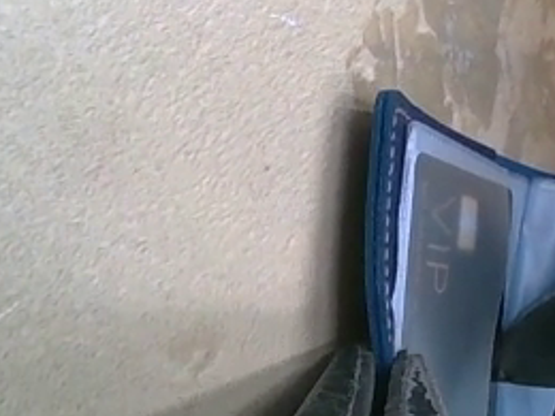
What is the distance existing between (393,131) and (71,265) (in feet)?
0.210

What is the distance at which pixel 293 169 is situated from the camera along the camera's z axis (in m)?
0.139

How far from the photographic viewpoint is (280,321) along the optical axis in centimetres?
13.8

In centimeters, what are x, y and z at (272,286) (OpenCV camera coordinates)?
(-0.1, 1.3, 13.6)

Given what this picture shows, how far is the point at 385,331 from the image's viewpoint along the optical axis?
148 millimetres

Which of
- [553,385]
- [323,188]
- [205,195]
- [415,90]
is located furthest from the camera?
[553,385]

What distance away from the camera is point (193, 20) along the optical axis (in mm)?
121

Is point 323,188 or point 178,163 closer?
point 178,163

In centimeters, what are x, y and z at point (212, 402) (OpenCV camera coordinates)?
(-0.9, 2.9, 12.7)

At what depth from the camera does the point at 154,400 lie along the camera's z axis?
0.389 ft

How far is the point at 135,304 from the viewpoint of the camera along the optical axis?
0.379 ft

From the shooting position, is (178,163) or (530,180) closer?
(178,163)

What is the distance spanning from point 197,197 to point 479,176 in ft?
0.244

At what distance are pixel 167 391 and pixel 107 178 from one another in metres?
0.031

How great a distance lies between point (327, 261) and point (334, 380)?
0.026 meters

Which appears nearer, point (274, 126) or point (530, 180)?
point (274, 126)

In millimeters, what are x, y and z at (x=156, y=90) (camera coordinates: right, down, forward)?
(-16, -16, 117)

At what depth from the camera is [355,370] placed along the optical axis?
0.131m

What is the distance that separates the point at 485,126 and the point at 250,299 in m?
0.084

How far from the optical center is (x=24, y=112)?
102mm

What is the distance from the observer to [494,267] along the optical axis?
18.3cm

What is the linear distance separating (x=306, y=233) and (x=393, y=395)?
0.113 ft

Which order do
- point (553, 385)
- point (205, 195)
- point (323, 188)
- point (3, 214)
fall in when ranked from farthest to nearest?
point (553, 385)
point (323, 188)
point (205, 195)
point (3, 214)
